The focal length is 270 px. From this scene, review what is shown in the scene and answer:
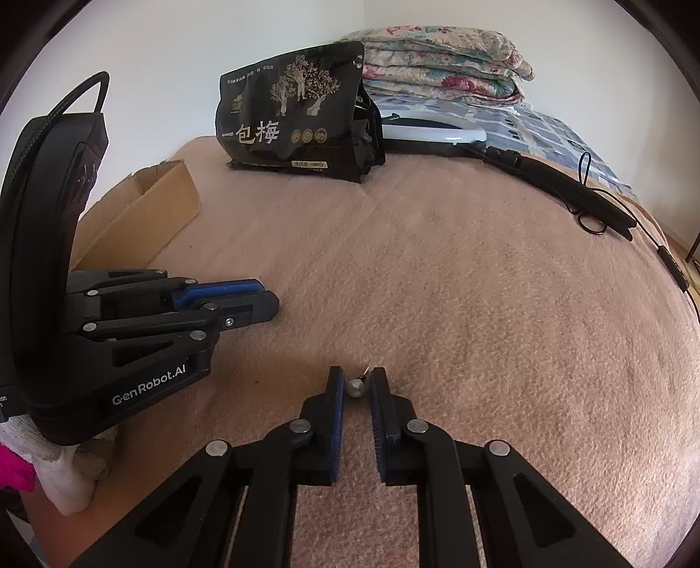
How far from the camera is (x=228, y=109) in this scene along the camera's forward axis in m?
0.270

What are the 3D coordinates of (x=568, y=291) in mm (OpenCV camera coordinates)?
(153, -9, 145)

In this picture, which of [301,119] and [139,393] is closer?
[139,393]

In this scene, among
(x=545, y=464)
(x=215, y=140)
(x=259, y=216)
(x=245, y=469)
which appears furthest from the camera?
(x=215, y=140)

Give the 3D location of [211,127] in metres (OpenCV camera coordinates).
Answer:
(-0.372, -0.468, 0.528)

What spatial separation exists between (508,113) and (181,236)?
0.977 meters

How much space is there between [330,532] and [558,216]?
0.310 metres

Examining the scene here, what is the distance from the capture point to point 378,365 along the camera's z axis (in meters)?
0.128

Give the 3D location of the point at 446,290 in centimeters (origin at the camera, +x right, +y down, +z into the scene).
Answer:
(5.7, -0.8, 15.5)

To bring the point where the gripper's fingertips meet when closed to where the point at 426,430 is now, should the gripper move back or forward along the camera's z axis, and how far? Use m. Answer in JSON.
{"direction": "back", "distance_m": 0.056}

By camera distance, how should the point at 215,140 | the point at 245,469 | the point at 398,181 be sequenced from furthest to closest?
the point at 215,140 → the point at 398,181 → the point at 245,469

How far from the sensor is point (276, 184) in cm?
27.3

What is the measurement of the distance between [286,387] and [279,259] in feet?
0.320

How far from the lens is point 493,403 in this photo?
10.8cm

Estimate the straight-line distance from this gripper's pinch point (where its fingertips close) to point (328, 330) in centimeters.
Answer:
3.0

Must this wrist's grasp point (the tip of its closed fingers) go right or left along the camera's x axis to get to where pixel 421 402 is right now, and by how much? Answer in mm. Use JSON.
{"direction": "right", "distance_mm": 31}

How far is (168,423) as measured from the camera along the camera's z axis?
113mm

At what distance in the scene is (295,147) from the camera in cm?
25.7

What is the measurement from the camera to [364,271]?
6.70 inches

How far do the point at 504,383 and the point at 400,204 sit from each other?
16.9 centimetres

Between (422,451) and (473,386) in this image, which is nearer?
(422,451)

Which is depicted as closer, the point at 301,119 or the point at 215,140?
the point at 301,119

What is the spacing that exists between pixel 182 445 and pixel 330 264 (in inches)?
5.64

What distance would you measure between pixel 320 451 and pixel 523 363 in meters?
0.111

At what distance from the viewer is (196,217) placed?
0.825 ft

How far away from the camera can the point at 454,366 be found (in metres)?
0.123

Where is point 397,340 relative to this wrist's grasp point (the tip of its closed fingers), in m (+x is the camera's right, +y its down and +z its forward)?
(0.022, -0.018, 0.007)
